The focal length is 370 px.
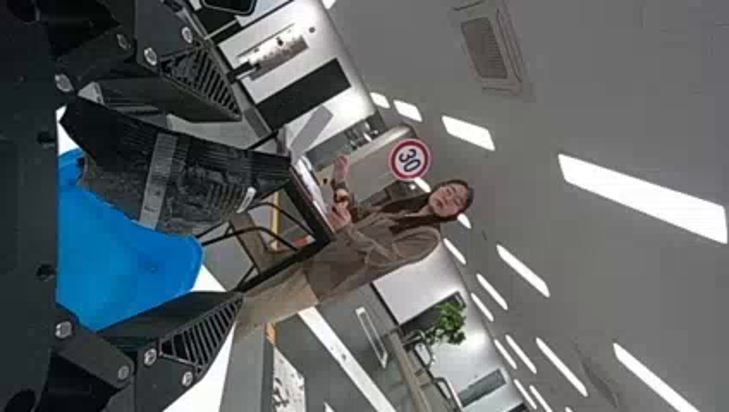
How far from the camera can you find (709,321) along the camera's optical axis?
8.387ft

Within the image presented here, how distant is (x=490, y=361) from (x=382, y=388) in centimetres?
500.0

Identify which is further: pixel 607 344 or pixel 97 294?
pixel 607 344

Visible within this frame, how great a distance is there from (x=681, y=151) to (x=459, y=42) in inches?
88.37

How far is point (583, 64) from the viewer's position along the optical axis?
2.37 meters

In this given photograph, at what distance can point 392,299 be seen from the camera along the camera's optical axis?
28.590 ft

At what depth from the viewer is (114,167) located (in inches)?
6.14

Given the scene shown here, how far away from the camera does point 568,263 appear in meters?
4.14

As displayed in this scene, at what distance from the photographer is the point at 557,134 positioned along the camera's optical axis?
303.2 cm

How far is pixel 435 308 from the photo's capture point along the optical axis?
903.0 cm

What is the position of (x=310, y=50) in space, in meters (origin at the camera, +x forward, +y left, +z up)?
(7.050, 1.137, 2.918)

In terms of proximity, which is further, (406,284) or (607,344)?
(406,284)

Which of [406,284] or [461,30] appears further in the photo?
[406,284]

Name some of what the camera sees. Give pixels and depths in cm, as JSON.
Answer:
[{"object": "vent", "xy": [487, 47], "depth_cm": 334.9}]

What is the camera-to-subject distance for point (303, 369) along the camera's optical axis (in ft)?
10.26

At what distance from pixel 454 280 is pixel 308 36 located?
6.20 metres

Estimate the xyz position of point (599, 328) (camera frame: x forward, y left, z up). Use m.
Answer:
(4.304, -2.658, -1.450)

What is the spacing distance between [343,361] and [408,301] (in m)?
4.72
